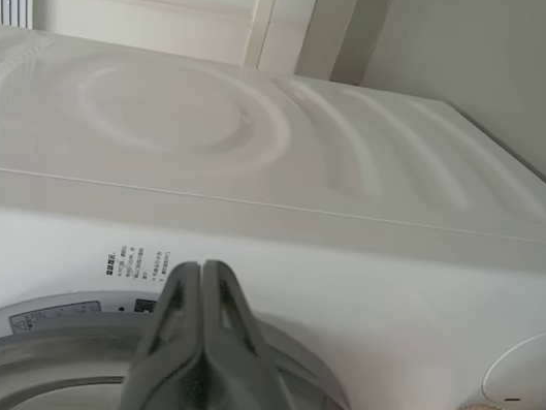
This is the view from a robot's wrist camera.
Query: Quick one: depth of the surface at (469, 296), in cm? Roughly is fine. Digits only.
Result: 46
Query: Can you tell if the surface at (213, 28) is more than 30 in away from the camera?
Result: yes
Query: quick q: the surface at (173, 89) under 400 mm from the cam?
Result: no
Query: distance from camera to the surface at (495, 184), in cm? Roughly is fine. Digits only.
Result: 58
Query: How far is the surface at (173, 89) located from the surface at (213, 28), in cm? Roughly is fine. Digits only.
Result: 71
